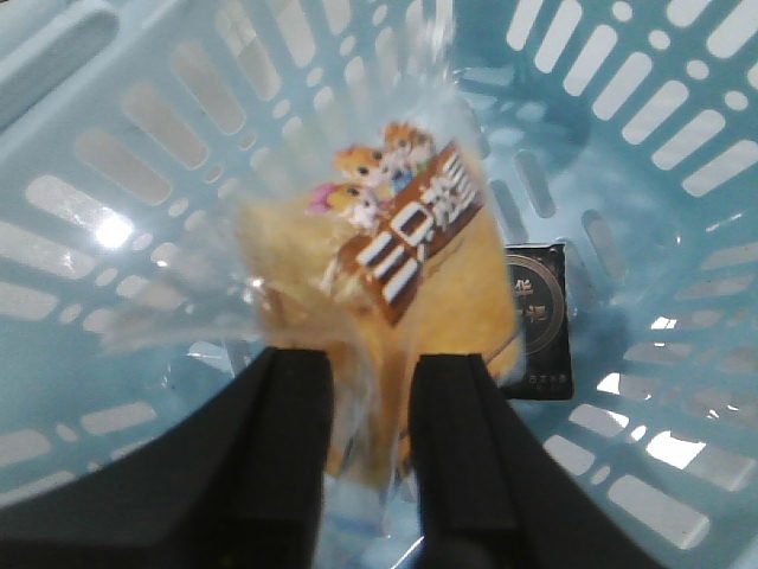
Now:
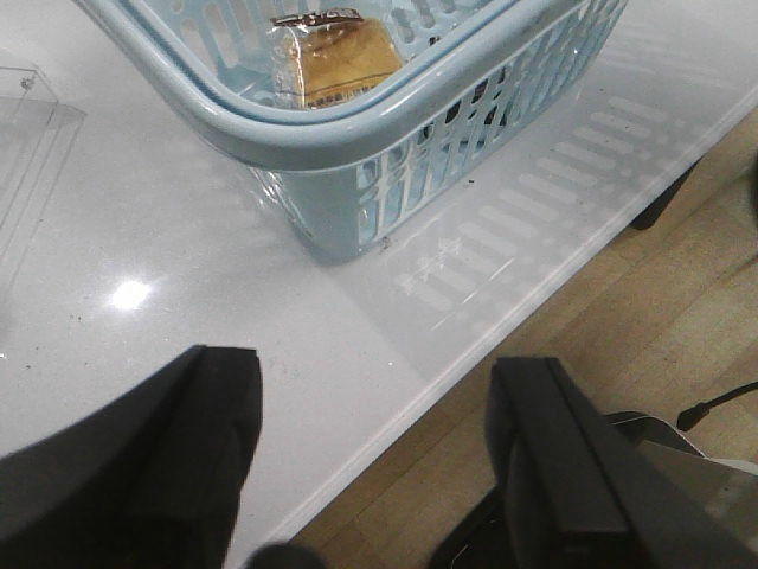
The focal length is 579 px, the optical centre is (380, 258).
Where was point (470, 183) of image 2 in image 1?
hidden
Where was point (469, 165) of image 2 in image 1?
hidden
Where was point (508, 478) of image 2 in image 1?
on the gripper
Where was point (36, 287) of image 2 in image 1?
out of view
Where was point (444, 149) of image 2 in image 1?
hidden
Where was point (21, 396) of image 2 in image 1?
out of view
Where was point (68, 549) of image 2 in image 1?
on the gripper
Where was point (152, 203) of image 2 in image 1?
hidden
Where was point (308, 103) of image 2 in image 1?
hidden
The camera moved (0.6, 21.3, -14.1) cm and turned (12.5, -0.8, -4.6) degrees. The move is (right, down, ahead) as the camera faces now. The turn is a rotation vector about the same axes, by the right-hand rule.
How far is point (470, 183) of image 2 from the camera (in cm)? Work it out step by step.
Match in image 1: hidden, so can't triangulate
Estimated depth ≈ 40.8 cm
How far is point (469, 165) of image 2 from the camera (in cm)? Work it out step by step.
Match in image 1: hidden, so can't triangulate
Estimated depth ≈ 39.7 cm
